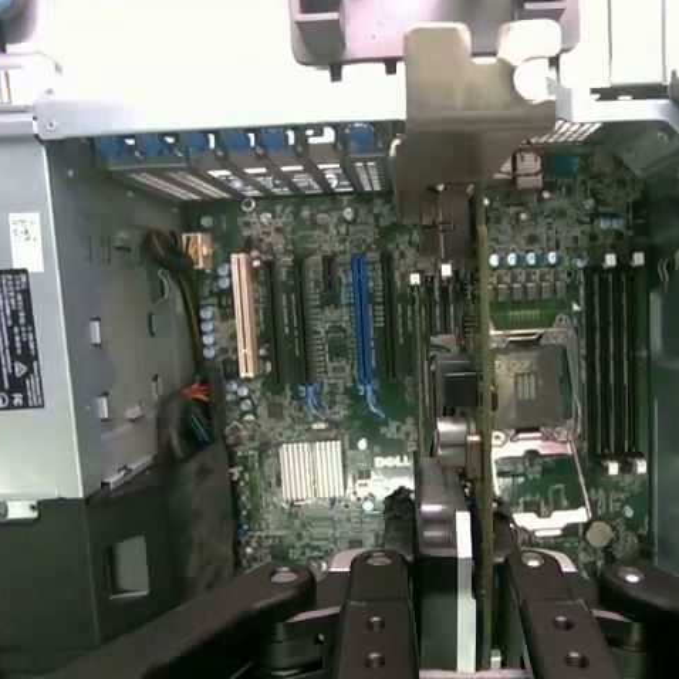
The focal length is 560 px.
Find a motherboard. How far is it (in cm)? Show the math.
Pixel: (331, 308)
Endpoints: (215, 409), (645, 351)
Size in the image = √((645 − 215)² + (409 − 351)²) = 434 px
Physical size ≈ 31.0 cm
Depth = focal length × physical size ÷ size in the image = 560 × 31.0 ÷ 434 = 40.0 cm
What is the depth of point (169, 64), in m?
0.40
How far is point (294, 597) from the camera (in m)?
0.09
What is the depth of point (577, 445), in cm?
40.9
